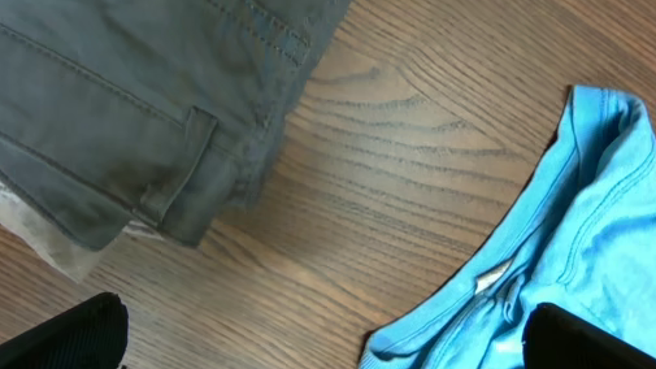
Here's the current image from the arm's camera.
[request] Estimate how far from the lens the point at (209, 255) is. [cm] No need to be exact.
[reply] 25 cm.
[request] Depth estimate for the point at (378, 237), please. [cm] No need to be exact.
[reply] Depth: 26 cm.
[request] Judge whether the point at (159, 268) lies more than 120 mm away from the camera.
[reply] yes
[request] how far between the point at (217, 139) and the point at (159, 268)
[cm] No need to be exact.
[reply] 12 cm or so.
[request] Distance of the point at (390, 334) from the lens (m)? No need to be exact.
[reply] I'd estimate 0.27 m.
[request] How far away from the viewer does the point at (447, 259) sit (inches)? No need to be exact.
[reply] Roughly 10 in from the viewpoint.
